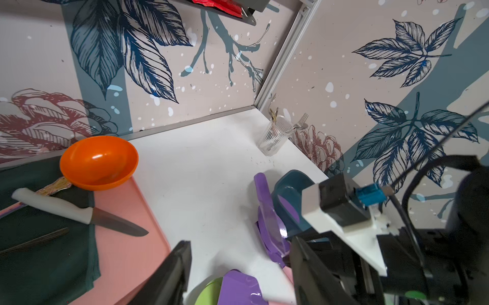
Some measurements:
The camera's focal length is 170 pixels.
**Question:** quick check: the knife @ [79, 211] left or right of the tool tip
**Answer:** Left.

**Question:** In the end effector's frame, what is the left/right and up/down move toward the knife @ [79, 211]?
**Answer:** 27.0 cm to the left, 12.9 cm down.

